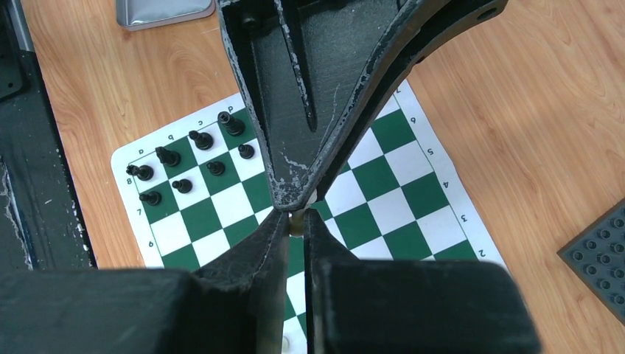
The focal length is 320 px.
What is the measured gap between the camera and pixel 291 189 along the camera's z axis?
12.8cm

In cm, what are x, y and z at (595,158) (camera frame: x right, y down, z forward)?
(28.2, -1.6, 30.9)

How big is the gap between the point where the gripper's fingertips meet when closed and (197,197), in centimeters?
22.3

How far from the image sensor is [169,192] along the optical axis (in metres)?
0.344

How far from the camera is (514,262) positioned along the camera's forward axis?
304 millimetres

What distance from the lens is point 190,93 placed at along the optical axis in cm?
35.9

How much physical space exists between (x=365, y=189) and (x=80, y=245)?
1.045 feet

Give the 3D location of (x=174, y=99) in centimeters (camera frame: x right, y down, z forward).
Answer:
(-15.4, -8.7, 36.0)

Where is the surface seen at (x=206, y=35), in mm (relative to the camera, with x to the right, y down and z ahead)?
(-120, -162, 367)

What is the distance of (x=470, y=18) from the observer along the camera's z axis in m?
0.122

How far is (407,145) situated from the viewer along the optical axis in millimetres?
326

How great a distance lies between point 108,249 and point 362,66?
13.99 inches

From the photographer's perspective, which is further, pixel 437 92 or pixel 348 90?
pixel 437 92

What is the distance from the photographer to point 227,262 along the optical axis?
82 mm

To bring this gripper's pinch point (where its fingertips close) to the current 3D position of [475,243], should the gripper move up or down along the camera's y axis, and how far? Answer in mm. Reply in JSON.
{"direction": "down", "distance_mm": 49}

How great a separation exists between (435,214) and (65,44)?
1.555 ft

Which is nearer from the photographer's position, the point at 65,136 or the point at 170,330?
the point at 170,330

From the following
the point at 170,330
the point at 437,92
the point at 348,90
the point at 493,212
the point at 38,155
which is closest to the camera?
the point at 170,330

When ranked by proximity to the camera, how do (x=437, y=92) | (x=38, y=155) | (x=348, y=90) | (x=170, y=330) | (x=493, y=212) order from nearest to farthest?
(x=170, y=330) → (x=348, y=90) → (x=493, y=212) → (x=437, y=92) → (x=38, y=155)

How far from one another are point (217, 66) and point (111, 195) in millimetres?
188

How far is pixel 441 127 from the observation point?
32.7 cm

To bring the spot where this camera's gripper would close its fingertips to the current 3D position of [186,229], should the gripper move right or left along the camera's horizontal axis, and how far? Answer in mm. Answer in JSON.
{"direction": "left", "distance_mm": 125}

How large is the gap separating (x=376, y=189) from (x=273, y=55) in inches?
8.88

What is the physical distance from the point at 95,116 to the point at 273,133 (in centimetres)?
34.0

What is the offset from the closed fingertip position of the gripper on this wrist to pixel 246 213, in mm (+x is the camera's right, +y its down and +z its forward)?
(-60, 22, 184)

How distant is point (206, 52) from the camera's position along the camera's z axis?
0.364 meters

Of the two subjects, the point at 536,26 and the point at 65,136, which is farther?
the point at 65,136
